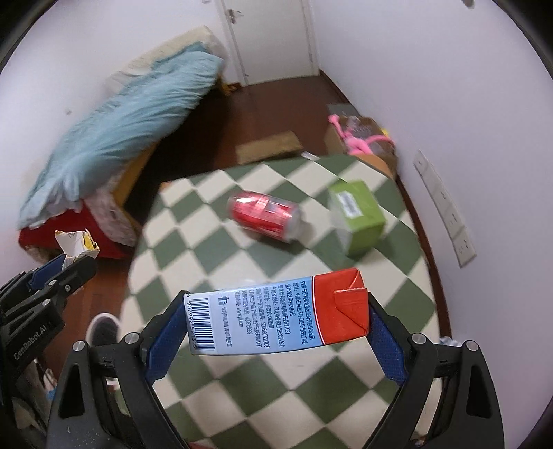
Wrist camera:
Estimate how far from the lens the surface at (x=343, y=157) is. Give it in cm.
It's about 44.1 centimetres away.
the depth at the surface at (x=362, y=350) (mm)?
About 240 millimetres from the camera.
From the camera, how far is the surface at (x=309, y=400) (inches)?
It's roughly 8.5 inches from the lens.
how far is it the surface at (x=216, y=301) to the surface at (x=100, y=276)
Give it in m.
Looks like 1.314 metres.
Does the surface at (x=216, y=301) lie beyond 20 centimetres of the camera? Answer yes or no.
no
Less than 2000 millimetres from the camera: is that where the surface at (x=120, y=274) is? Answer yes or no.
yes
